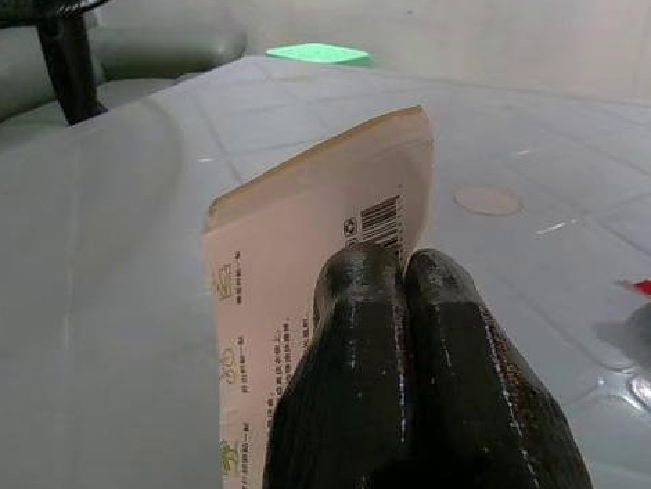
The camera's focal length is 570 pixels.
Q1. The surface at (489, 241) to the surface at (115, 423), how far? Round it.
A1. 24 cm

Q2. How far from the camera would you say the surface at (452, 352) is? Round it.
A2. 7 cm

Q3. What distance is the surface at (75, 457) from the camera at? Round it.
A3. 21 cm

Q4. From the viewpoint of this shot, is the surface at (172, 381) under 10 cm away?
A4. No

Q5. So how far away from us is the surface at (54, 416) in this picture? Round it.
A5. 22 cm

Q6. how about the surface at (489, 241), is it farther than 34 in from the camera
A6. No

